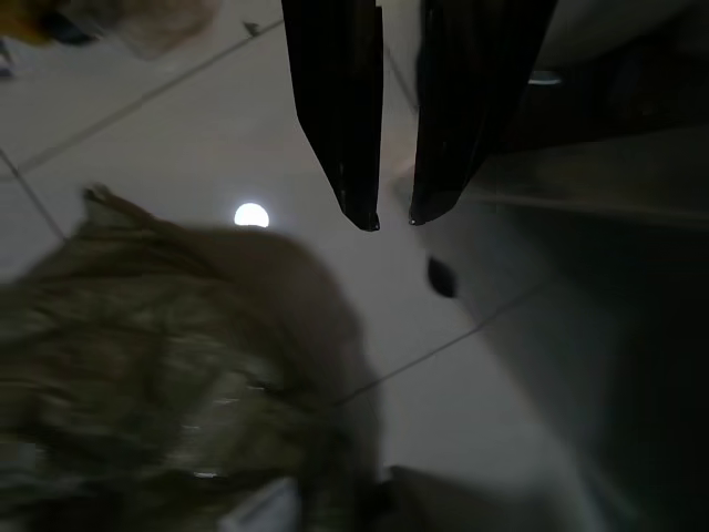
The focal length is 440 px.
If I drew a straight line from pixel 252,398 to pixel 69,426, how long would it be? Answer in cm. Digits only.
13.9
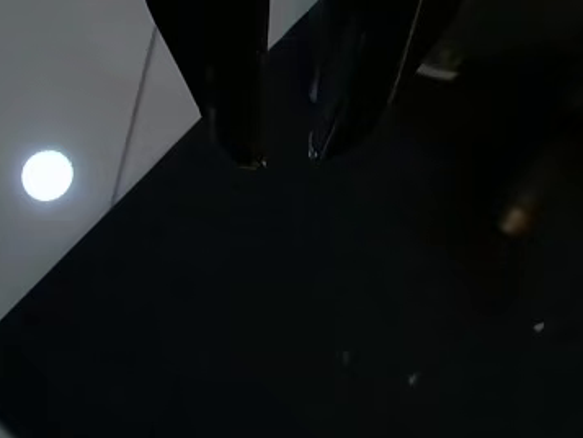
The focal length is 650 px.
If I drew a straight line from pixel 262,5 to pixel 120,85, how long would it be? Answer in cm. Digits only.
57.5
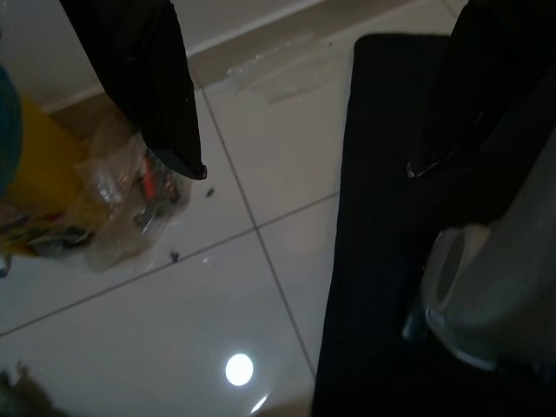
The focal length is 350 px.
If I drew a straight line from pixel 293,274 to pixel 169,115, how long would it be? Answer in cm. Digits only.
53.3
